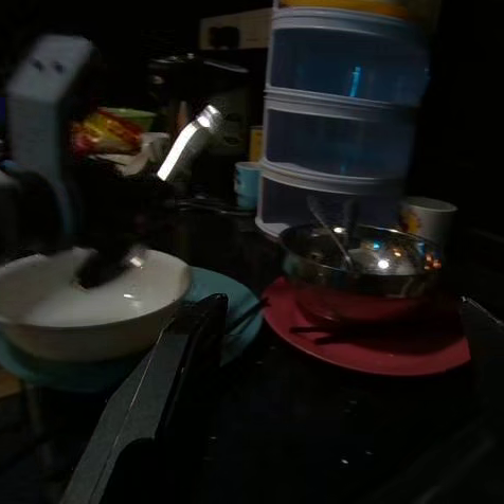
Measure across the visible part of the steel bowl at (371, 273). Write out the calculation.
Real size ≈ 13.7 cm
Endpoints: (285, 272), (438, 275)
Apparent size = √((438 - 285)² + (275 - 272)²) = 153 px
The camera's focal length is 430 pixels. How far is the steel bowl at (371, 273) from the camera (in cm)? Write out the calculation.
Depth = focal length · real size / apparent size = 430 · 13.7 / 153 = 38.5 cm
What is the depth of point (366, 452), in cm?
27.8
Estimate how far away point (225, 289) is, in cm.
43.2
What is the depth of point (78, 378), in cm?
29.3
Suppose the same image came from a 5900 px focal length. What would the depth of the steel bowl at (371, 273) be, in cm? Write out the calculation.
Depth = focal length · real size / apparent size = 5900 · 13.7 / 153 = 528.3 cm
